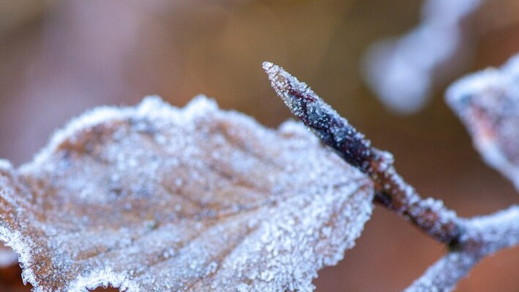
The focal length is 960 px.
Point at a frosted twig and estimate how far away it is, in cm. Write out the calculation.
Position in the image: (365, 158)
Opposite edges: (262, 65), (457, 243)
Size in the image = √((457 − 262)² + (243 − 65)²) = 264 px
Actual size ≈ 3.2 cm
Depth = focal length × actual size / size in the image = 960 × 3.2 / 264 = 11.6 cm
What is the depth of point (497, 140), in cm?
15.6
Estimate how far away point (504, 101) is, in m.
0.16
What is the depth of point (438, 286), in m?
0.12
